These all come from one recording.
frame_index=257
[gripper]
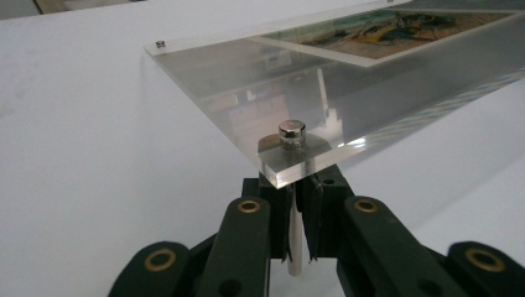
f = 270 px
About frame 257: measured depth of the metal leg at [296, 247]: 3.7 in.
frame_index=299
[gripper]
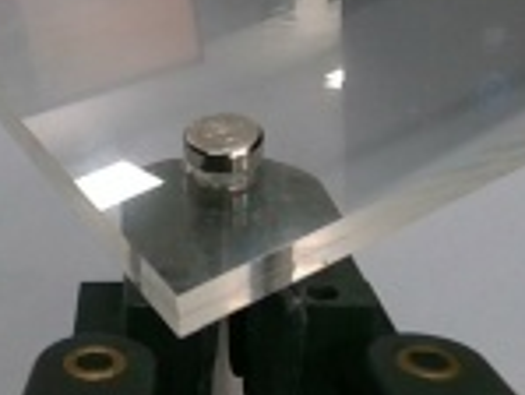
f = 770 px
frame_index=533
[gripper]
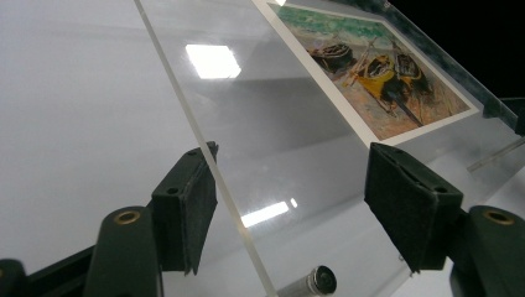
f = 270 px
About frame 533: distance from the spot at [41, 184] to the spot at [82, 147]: 1.0 in.
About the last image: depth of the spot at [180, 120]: 7.1 in.
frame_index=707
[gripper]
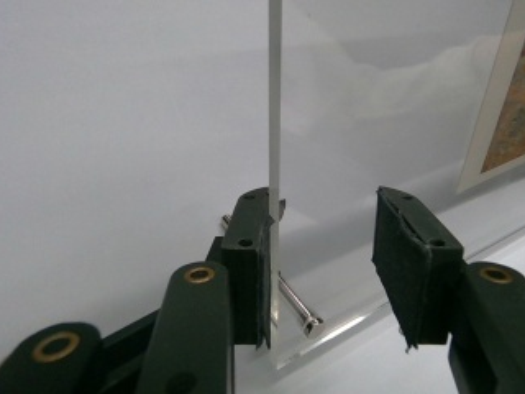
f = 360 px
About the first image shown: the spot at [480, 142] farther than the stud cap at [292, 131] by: 3.9 in.
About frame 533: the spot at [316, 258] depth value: 6.3 in.
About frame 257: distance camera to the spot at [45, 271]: 4.7 in.
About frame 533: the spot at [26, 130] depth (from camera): 5.3 in.
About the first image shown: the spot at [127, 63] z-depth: 9.4 in.
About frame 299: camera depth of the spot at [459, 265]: 6.3 in.
